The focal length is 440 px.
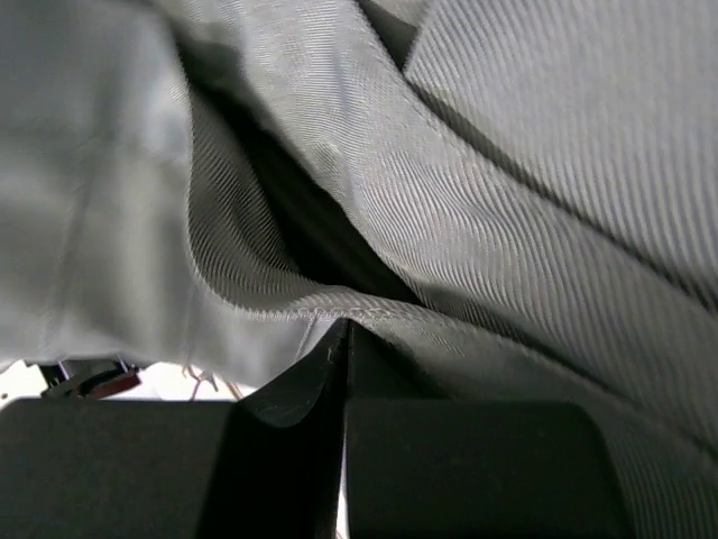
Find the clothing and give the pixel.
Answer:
[505, 225]

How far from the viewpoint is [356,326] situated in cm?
12.6

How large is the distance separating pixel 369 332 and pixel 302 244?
50mm

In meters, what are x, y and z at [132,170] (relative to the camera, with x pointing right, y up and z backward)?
(-0.108, 0.044, -0.201)

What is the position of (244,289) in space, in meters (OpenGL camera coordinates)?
(-0.042, -0.008, -0.148)

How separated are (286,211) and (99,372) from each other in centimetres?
44.3

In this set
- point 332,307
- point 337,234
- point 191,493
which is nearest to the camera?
point 191,493

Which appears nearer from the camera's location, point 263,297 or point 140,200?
point 263,297

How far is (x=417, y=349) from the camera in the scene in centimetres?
11.3

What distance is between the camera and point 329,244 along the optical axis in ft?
0.490

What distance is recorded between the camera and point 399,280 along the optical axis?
0.429 feet

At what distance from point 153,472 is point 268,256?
13.2 cm

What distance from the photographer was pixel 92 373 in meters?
0.481

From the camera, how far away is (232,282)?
0.492ft

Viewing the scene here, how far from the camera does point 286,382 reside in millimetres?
88

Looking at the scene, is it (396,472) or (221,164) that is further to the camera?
(221,164)

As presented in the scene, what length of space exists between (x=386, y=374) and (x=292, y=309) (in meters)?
0.053

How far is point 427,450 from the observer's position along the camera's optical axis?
0.103 ft
